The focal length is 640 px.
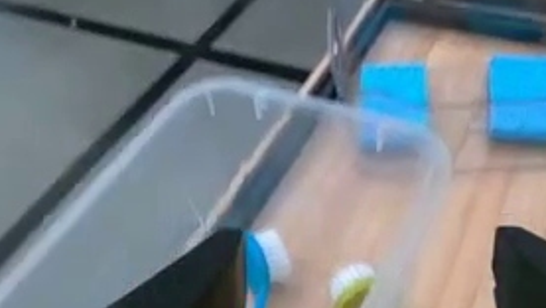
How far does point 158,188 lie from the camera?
0.42 metres

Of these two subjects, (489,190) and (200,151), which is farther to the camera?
(489,190)

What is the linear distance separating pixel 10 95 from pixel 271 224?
1871 millimetres

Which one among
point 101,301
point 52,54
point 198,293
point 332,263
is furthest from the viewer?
point 52,54

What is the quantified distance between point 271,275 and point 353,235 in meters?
0.08

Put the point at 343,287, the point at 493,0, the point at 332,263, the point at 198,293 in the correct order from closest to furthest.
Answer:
1. the point at 198,293
2. the point at 343,287
3. the point at 332,263
4. the point at 493,0

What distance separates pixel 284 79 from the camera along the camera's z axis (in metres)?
2.01

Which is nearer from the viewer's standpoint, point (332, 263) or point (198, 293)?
point (198, 293)

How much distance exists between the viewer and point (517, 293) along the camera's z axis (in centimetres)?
9.5

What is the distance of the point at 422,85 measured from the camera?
0.59 meters

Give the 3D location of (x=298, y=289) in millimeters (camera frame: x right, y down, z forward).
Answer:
(20, 101, 481)

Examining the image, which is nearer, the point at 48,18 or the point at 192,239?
the point at 192,239

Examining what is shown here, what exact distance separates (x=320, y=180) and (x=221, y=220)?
0.10 m

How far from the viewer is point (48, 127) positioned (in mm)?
2022

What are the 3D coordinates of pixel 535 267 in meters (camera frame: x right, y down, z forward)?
(0.037, 0.016, 0.087)

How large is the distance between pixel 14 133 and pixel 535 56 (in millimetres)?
1781

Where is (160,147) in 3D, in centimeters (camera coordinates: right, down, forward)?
(-7.1, -0.4, 41.6)

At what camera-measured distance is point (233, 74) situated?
81.62 inches

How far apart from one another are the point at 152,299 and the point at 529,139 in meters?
0.51

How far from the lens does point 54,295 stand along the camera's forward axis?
363 millimetres

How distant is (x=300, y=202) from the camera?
54.0 centimetres

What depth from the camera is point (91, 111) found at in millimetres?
2044

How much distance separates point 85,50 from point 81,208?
2030 mm
